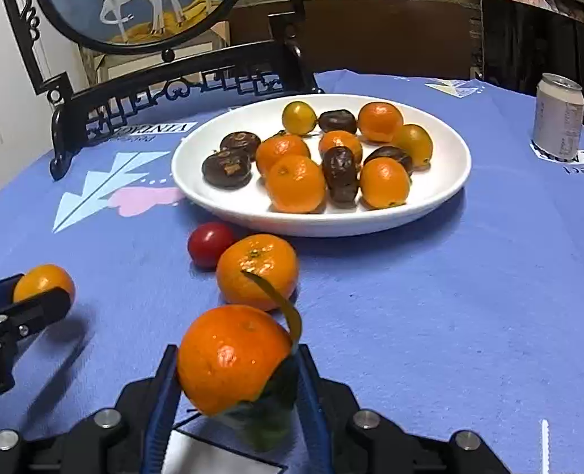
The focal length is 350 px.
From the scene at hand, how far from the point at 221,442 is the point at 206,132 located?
28.9 centimetres

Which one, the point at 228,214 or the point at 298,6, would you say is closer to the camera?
the point at 228,214

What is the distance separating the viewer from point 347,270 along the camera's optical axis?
21.3 centimetres

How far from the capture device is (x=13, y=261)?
25.3cm

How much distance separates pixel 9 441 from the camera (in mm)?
48

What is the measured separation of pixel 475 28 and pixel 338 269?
1.084m

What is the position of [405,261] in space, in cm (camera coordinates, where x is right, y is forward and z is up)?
(7.3, 21.5, -1.5)

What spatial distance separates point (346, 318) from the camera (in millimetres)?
185

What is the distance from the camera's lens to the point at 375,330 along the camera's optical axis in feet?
0.580

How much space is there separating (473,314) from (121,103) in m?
0.496

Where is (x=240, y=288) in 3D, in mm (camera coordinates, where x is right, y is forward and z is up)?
(-26, 173, -26)

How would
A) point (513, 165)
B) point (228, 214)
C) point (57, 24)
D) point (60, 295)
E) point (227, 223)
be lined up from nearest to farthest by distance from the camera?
point (60, 295) → point (228, 214) → point (227, 223) → point (513, 165) → point (57, 24)

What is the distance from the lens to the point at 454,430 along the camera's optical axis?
0.128 m

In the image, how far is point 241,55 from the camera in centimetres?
44.7

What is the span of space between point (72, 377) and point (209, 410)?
12.3 centimetres

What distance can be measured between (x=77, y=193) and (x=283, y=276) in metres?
0.291

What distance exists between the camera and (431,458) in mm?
67

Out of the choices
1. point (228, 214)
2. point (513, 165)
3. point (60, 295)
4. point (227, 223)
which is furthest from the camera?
point (513, 165)

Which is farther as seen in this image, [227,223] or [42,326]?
[227,223]

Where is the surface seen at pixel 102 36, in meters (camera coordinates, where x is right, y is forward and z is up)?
(-0.246, 0.371, 0.288)

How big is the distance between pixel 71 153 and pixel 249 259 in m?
0.411

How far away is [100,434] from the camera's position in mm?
60

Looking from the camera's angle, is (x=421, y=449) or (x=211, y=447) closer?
(x=421, y=449)
